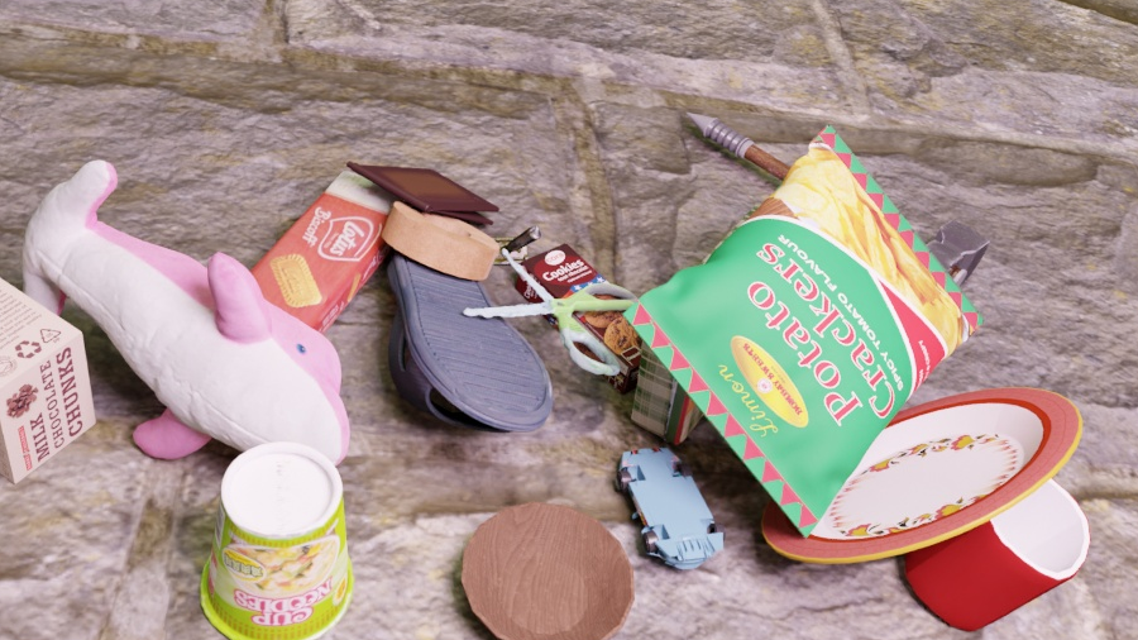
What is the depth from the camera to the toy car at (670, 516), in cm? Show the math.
Opposite edges: (635, 449), (696, 568)
Physical span parallel to the image plane ~ 9.7 cm
Span in the image = sqrt((696 - 635)**2 + (568 - 449)**2) = 134 px
Focal length ~ 1160 px
Depth = focal length * physical span / span in the image = 1160 * 9.7 / 134 = 84.0 cm
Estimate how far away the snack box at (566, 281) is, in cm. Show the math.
Opposite edges: (517, 254), (637, 372)
Physical span parallel to the image plane ~ 14.1 cm
Span in the image = sqrt((637 - 517)**2 + (372 - 254)**2) = 168 px
Depth = focal length * physical span / span in the image = 1160 * 14.1 / 168 = 97.4 cm
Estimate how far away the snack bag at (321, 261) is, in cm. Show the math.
Opposite edges: (387, 194), (280, 308)
Physical span parallel to the image plane ~ 12.8 cm
Span in the image = sqrt((387 - 280)**2 + (308 - 194)**2) = 156 px
Depth = focal length * physical span / span in the image = 1160 * 12.8 / 156 = 95.2 cm
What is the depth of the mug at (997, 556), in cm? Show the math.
Opposite edges: (918, 600), (1085, 514)
Physical span parallel to the image plane ~ 13.4 cm
Span in the image = sqrt((1085 - 918)**2 + (600 - 514)**2) = 188 px
Depth = focal length * physical span / span in the image = 1160 * 13.4 / 188 = 82.7 cm
